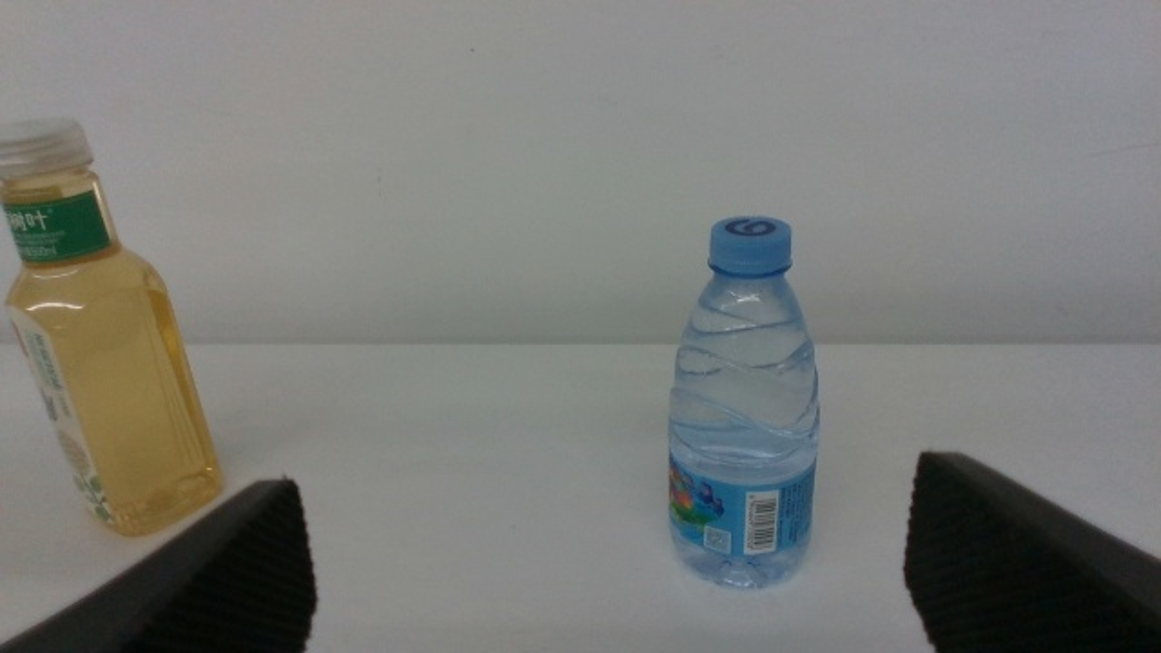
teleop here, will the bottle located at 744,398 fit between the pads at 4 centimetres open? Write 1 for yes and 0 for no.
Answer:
0
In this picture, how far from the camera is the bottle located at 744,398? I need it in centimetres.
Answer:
approximately 33.4 centimetres
